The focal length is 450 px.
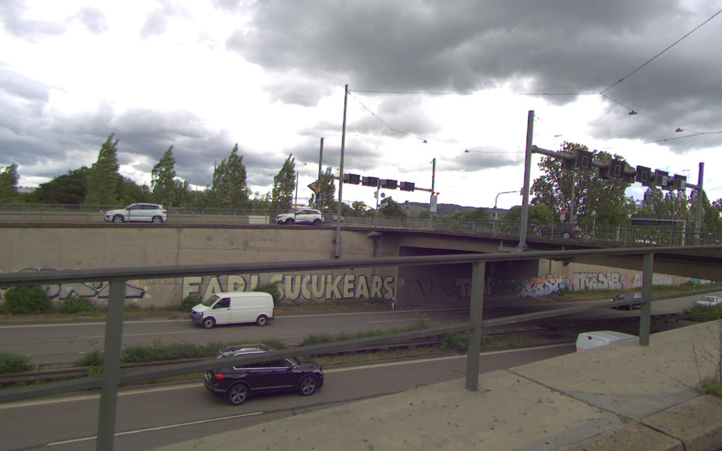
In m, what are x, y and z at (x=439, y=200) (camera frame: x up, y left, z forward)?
(3.61, -11.56, 67.70)

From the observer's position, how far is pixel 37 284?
27.0 m

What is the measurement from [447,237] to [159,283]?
22.2m

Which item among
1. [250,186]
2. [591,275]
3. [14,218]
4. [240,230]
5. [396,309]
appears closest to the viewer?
[14,218]

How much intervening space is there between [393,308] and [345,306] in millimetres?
3948

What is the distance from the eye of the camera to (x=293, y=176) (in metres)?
48.6

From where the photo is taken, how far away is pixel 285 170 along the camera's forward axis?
47.8 m

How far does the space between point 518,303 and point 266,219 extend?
1020 inches

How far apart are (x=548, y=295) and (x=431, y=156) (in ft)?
85.0

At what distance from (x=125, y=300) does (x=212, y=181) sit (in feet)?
55.0

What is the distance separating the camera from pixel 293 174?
48.5m

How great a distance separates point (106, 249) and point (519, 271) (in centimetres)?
4244

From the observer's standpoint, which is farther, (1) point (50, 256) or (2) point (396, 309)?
(2) point (396, 309)

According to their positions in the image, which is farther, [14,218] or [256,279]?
[256,279]

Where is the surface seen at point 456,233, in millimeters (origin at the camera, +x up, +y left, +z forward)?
(-576, -7430, 35745)

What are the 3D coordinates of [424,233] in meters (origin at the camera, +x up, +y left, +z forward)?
(-0.67, -5.40, 39.13)

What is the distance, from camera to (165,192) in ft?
135

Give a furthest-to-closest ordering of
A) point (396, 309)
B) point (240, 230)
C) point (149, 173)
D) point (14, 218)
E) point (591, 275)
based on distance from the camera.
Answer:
point (591, 275)
point (149, 173)
point (396, 309)
point (240, 230)
point (14, 218)

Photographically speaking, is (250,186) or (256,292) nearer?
(256,292)

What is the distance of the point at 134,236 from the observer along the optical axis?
30239 mm

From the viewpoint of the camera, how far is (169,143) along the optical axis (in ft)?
140

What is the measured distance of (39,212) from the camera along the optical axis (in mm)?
32428

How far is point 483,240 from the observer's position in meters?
34.0
